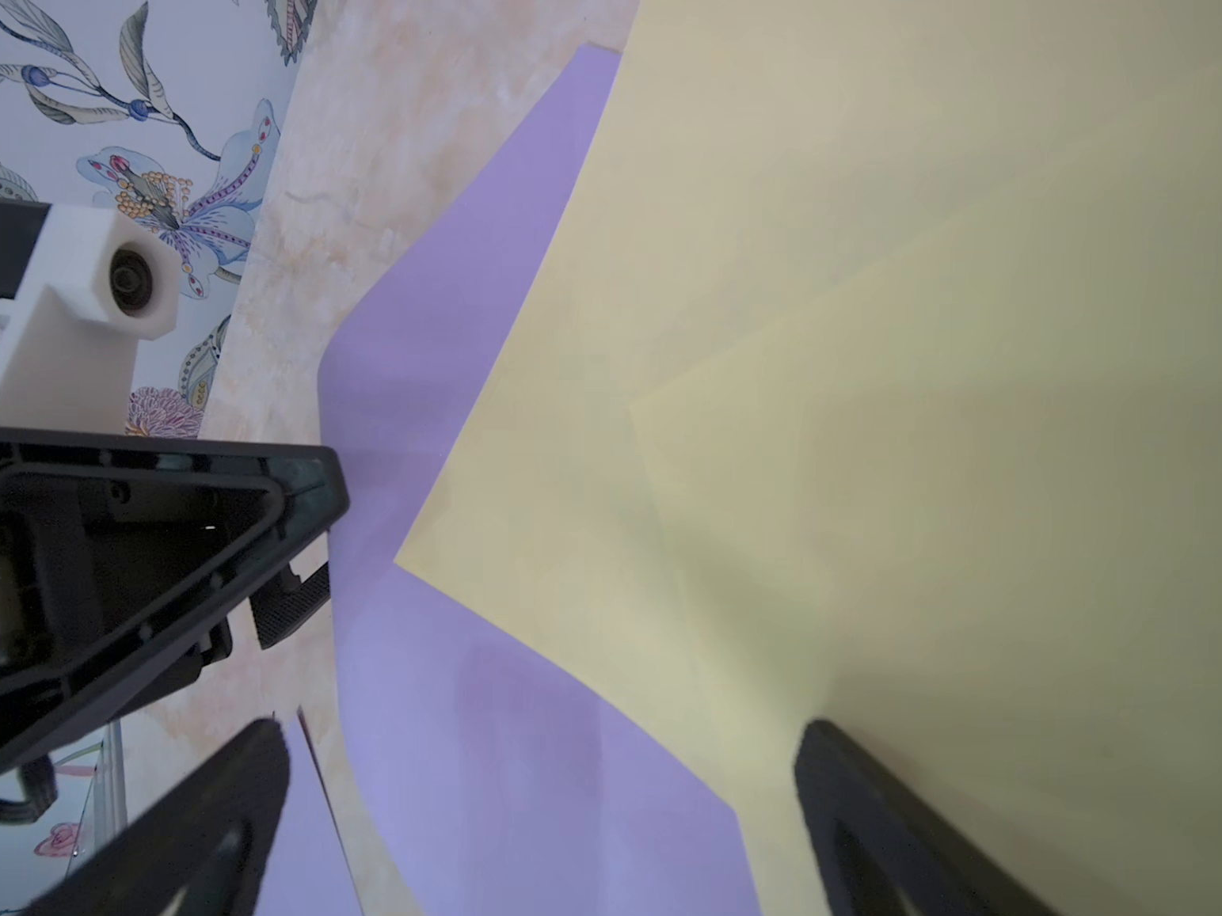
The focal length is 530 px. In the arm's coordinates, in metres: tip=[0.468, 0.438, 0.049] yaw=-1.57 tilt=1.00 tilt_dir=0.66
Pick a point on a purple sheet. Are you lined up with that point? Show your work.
Purple sheet: at (556, 836)
Where the gripper would land, going straight down: (652, 732)
Offset right in the picture: about -0.030 m
Offset up in the picture: about -0.026 m
Picture right, in the arm's axes = (cos(yaw), sin(yaw)) = (cos(-1.57), sin(-1.57)) = (0.001, -1.000)
Picture up, in the arm's axes = (-sin(yaw), cos(yaw)) = (1.000, 0.001)
Move = offset right * picture right + offset up * picture up = -0.030 * (0.001, -1.000) + (-0.026) * (1.000, 0.001) = (-0.026, 0.030) m
Goal = tip + move = (0.468, 0.438) + (-0.026, 0.030) = (0.442, 0.468) m
Length of the move = sqrt((-0.026)^2 + 0.030^2) = 0.040 m
Lined up (within 0.02 m)? 0.040 >= 0.02, so no
